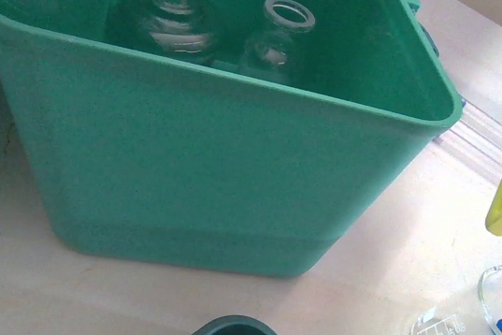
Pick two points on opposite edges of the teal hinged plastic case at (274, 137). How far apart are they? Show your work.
True size ~ 13.9 cm
Edges: (20, 137), (433, 137)
Size in the image = 433 - 20 = 413 px
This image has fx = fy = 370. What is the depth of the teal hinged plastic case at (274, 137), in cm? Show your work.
Distance = focal length * true size / size in the image = 370 * 13.9 / 413 = 12.5 cm
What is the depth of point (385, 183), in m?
0.140
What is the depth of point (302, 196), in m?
0.143
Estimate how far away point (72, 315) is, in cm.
17.0
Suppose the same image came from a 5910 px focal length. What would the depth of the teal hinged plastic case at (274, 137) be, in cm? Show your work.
Distance = focal length * true size / size in the image = 5910 * 13.9 / 413 = 198.9 cm
